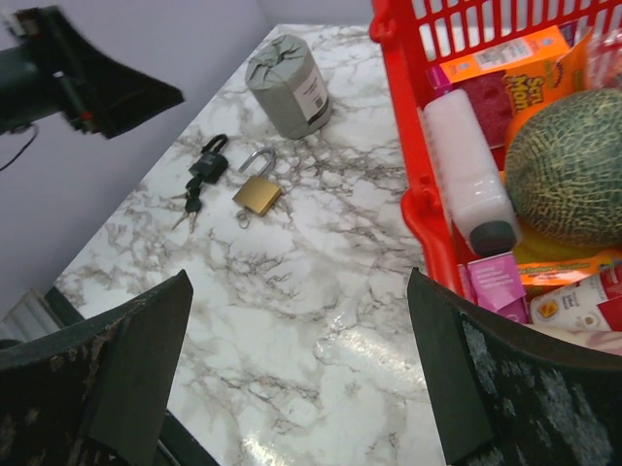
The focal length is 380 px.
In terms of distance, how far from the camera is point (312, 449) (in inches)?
14.67

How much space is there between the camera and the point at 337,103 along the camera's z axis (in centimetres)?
63.1

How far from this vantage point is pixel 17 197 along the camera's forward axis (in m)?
0.618

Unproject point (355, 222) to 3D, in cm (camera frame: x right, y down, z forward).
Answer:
(5.4, -1.6, 49.3)

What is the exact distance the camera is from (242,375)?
0.442 metres

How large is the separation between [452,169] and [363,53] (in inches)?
16.85

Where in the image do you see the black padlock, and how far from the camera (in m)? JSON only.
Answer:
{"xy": [206, 160], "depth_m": 0.640}

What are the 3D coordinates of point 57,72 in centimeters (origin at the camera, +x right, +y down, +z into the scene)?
(-20.7, -13.2, 30.5)

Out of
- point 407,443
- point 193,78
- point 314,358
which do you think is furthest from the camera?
point 193,78

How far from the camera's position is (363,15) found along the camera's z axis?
716mm

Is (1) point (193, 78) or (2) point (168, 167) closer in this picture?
(2) point (168, 167)

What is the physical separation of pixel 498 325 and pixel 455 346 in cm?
1.3

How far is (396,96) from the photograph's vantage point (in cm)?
24.1

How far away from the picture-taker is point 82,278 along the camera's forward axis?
0.648 m

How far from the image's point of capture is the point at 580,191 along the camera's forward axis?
253 millimetres

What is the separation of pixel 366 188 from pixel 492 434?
449 mm

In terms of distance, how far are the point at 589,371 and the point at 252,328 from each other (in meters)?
0.443

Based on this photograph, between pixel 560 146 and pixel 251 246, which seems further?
pixel 251 246
